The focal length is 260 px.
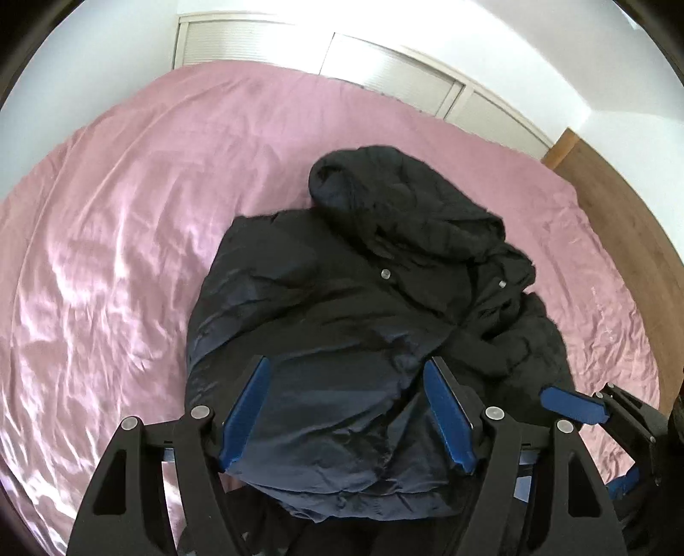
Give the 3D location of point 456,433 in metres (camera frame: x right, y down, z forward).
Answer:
(0.035, 0.045, 0.069)

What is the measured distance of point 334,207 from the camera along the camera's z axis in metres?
0.326

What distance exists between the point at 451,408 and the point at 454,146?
969 mm

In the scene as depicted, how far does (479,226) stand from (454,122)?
111.4 centimetres

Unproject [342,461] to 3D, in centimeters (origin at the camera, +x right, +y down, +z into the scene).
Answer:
(-0.3, 12.3, 16.1)

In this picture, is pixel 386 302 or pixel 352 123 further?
pixel 352 123

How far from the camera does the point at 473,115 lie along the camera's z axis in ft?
3.485

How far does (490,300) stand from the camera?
0.355 metres

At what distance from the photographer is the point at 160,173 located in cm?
31.0

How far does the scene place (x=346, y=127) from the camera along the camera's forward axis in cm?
60.7

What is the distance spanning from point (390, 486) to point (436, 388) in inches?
5.83

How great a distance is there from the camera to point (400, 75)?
0.948 m

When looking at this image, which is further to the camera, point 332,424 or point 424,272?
point 424,272

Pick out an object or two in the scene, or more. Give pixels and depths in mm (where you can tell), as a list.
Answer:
- pink bedspread (128, 240): 242 mm
- folded black jacket (367, 325)

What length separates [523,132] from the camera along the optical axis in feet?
3.465

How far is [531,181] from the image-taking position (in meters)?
0.855

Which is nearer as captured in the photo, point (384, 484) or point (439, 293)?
point (384, 484)

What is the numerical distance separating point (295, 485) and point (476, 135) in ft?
4.372
